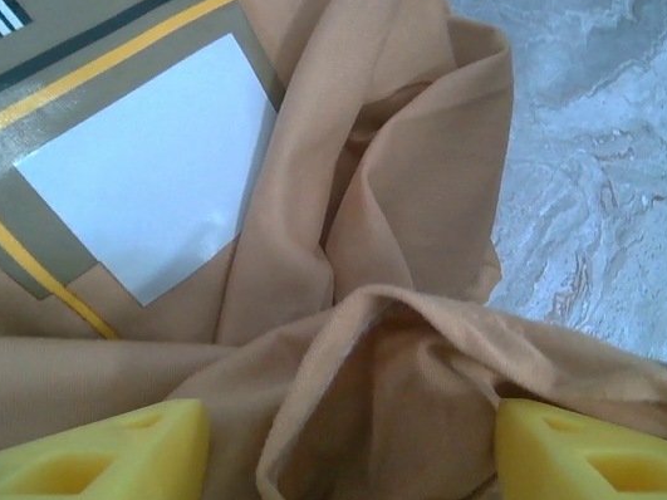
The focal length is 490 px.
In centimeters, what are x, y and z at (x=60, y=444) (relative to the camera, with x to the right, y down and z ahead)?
(-4.0, 2.9, 7.4)

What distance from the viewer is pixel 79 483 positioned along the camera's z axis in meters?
0.074

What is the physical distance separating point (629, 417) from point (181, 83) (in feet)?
0.382

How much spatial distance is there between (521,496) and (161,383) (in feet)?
0.253

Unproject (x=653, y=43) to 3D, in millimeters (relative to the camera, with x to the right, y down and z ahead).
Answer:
(204, -131, 303)

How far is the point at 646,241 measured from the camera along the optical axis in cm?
26.3

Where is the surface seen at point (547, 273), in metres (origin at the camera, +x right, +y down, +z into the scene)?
(0.100, 0.011, 0.228)

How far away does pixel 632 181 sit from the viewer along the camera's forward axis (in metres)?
0.268

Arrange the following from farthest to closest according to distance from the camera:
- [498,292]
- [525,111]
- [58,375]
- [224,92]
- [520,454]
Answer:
[525,111], [498,292], [224,92], [58,375], [520,454]

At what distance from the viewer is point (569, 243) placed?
238 mm

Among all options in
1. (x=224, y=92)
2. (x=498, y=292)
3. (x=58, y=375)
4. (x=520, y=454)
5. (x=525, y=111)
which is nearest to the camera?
(x=520, y=454)

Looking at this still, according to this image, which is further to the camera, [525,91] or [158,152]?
[525,91]

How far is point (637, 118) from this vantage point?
0.923 ft

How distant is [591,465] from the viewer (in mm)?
66

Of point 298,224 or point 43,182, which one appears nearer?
point 43,182

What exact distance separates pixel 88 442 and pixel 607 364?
0.083m

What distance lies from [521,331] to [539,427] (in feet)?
0.054

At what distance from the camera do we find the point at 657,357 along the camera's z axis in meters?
0.249

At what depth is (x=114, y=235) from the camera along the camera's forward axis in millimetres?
114

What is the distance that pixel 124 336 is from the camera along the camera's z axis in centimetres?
12.0

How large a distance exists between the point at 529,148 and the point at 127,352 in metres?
0.205

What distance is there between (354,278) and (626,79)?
242 mm

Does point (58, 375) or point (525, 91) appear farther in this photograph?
point (525, 91)
